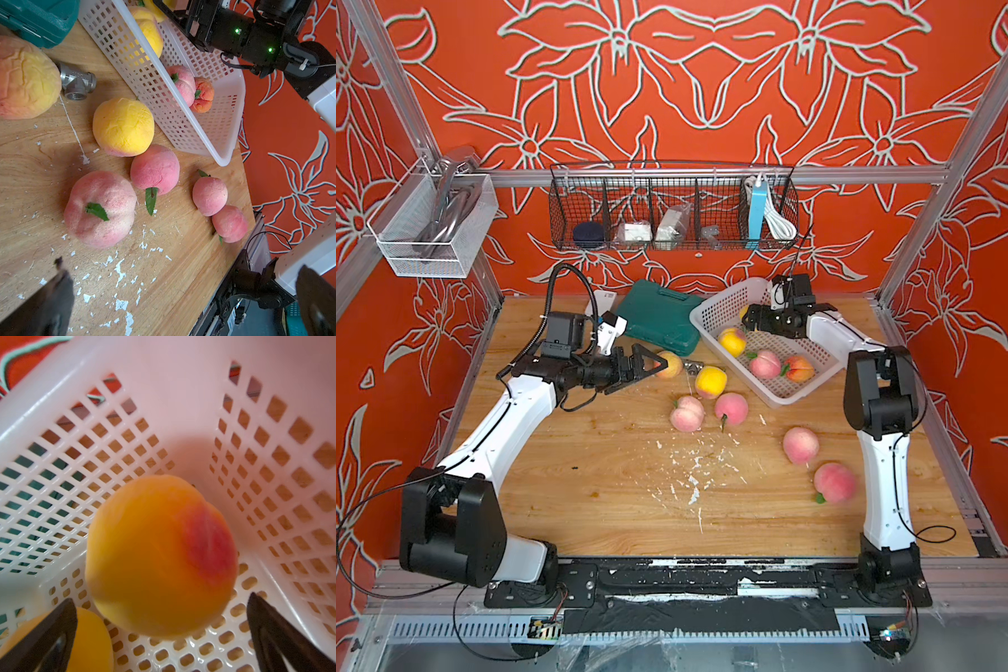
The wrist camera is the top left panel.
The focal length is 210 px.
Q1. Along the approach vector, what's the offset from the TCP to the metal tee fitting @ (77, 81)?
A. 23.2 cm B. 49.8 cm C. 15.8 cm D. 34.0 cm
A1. A

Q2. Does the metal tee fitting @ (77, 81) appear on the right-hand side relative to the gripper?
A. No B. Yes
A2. A

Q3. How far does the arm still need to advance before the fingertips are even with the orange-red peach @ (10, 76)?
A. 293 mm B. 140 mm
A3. B

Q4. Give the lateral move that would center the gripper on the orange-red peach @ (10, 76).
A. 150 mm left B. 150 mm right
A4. A

